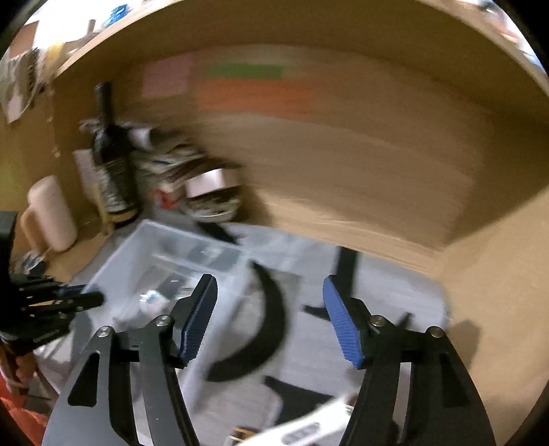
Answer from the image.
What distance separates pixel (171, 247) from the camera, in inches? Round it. about 11 in
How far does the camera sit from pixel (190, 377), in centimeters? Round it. about 18 cm
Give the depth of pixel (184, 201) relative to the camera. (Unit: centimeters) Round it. about 37 cm
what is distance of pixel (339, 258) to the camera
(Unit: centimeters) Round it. about 35 cm
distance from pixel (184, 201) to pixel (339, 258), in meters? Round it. about 0.30 m
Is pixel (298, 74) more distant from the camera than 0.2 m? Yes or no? yes
